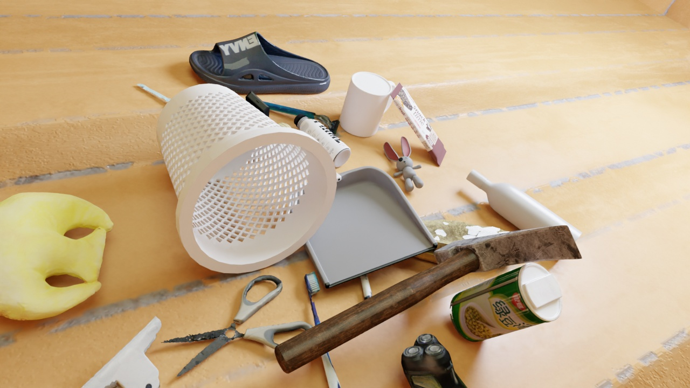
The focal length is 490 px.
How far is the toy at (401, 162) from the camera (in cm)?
83.7
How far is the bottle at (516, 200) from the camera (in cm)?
81.0
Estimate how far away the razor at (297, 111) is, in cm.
87.6
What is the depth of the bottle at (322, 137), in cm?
82.3
